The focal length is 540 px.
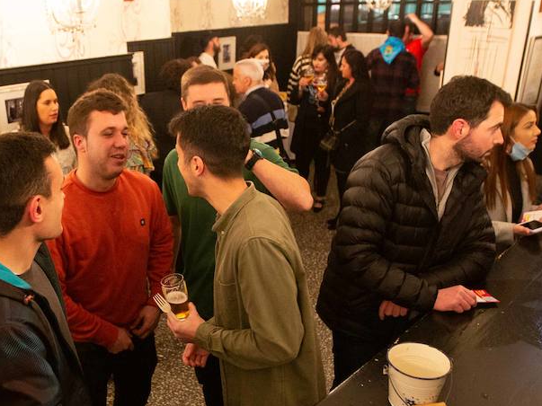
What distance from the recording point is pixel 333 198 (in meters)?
6.59

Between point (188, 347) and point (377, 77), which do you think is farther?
point (377, 77)

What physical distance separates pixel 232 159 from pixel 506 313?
1.14 meters

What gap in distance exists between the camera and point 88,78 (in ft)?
15.9

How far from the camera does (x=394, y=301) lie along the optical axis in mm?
2152

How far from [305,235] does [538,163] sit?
3604mm

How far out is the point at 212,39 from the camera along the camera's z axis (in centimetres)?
776

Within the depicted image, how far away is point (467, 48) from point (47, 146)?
14.9 ft

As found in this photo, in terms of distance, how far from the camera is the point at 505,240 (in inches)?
109

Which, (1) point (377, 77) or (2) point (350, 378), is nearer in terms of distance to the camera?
(2) point (350, 378)

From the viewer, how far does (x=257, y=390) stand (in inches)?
68.0

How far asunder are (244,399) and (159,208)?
3.06 ft

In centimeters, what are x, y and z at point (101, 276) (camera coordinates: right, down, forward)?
(-69, 30, 208)

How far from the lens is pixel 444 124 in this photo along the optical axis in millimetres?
2196

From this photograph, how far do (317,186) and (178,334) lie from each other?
4746 millimetres

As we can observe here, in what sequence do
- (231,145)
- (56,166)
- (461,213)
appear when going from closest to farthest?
(56,166)
(231,145)
(461,213)

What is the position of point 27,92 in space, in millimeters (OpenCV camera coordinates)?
(-1777, -803, 3759)

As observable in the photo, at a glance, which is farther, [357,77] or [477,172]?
[357,77]

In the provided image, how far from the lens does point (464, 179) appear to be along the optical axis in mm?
2289

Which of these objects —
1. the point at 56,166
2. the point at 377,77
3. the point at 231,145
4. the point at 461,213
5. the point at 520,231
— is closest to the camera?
the point at 56,166

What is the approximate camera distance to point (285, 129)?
17.2 ft

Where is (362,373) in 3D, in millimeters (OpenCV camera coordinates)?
(268, 526, 1686)

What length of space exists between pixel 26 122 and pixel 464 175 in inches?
116
